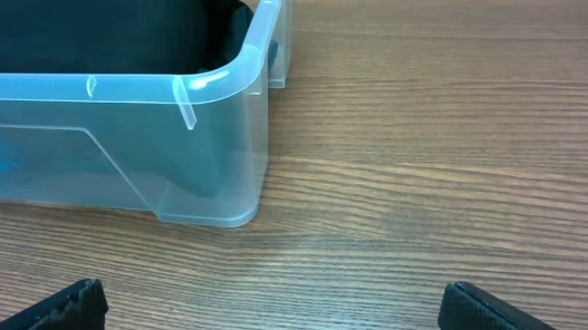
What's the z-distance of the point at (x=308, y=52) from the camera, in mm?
421
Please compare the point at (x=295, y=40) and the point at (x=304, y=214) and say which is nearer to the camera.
point at (x=304, y=214)
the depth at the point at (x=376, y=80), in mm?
378
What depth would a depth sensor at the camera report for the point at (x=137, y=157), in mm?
205
